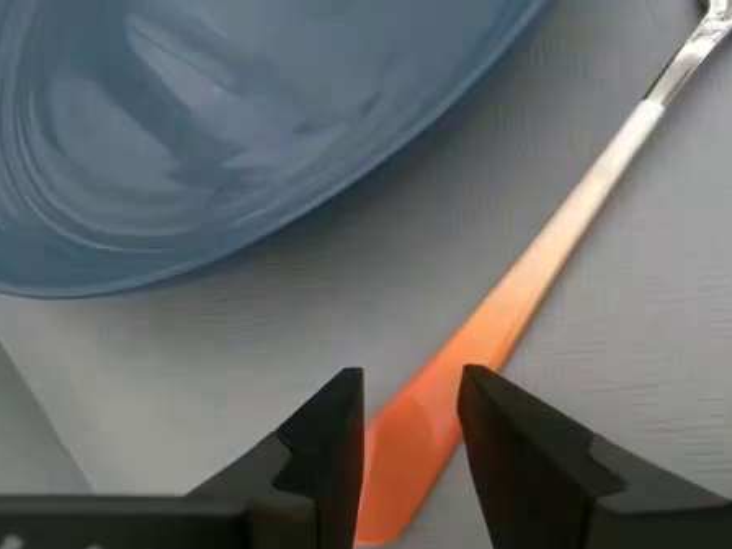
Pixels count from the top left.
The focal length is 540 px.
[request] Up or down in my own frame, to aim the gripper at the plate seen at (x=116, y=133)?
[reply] up
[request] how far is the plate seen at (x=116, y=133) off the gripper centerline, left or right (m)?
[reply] 0.087 m left
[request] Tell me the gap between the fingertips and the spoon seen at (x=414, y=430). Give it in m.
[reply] 0.009 m
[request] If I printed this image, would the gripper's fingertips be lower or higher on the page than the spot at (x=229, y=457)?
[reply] higher
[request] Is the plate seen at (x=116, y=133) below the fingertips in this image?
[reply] no
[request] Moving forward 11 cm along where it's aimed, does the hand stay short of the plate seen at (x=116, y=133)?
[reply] no
